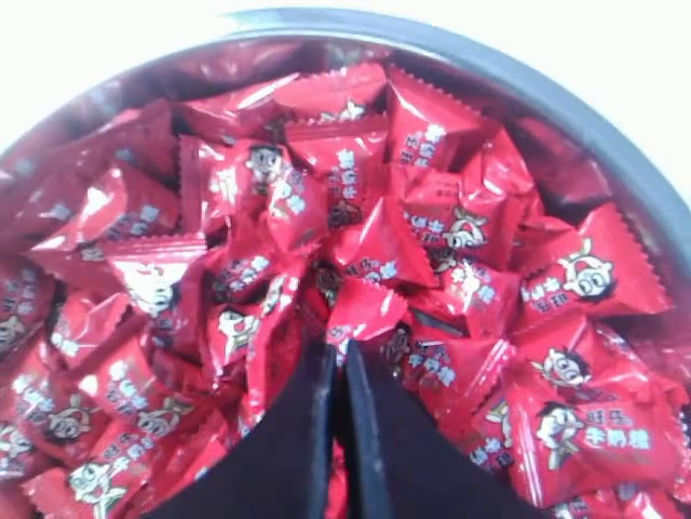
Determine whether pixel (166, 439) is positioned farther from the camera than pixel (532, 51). no
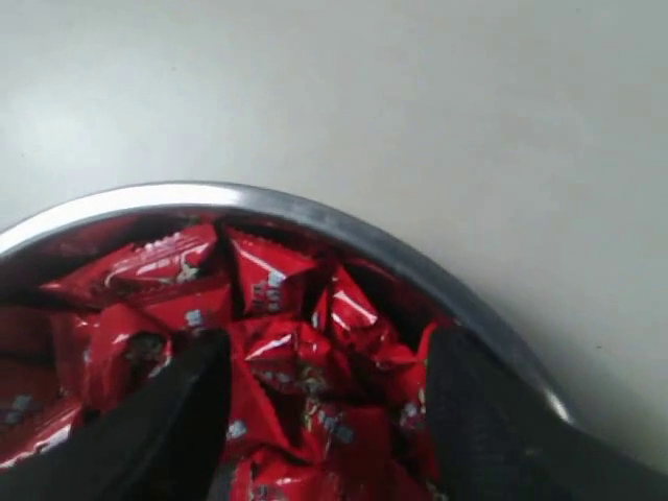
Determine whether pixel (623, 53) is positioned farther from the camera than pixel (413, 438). yes
